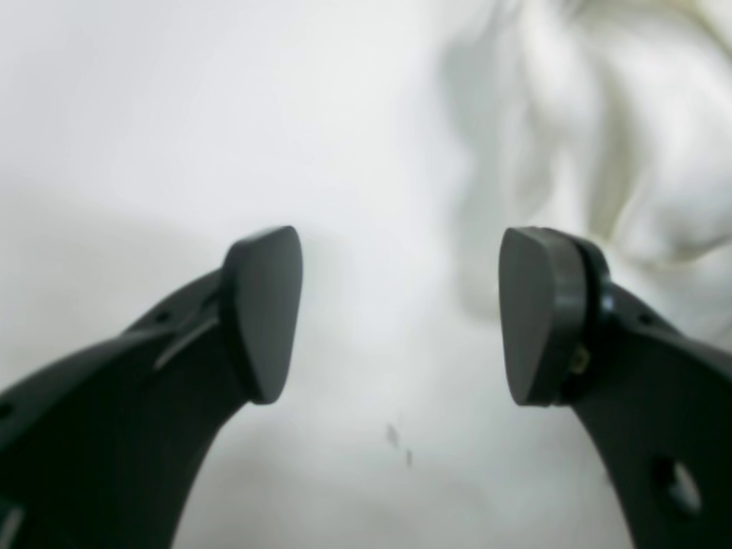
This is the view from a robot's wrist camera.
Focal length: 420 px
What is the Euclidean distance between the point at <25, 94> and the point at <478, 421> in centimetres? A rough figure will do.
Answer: 33
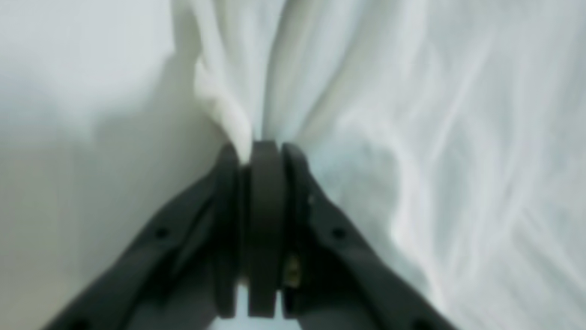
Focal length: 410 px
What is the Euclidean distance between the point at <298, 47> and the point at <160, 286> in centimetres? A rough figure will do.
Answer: 9
